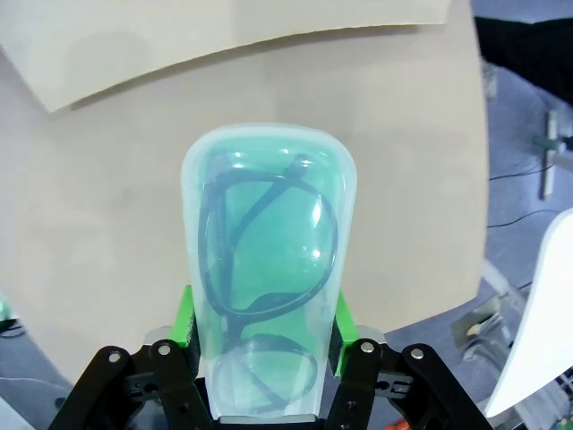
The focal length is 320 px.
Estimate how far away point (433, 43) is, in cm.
24.0
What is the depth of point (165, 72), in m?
0.228
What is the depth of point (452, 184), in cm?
30.2
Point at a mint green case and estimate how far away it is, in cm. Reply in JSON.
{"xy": [269, 206], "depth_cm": 10.3}
